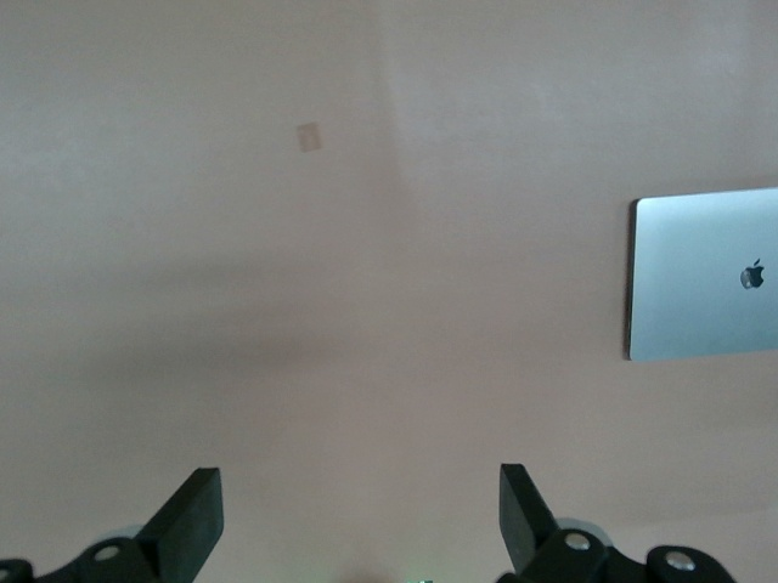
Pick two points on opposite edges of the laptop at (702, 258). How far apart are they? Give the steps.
Real size ≈ 21.0 cm
Endpoints: (702, 193), (702, 355)
Size in pixels = 355 − 193 = 162 px
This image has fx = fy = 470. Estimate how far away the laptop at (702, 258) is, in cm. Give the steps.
Depth = focal length × real size / size in pixels = 470 × 21.0 / 162 = 60.9 cm
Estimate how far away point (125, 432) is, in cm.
61.6
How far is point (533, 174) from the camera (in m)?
0.553
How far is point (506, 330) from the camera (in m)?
0.600
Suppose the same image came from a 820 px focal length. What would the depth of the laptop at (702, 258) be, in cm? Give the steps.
Depth = focal length × real size / size in pixels = 820 × 21.0 / 162 = 106.3 cm
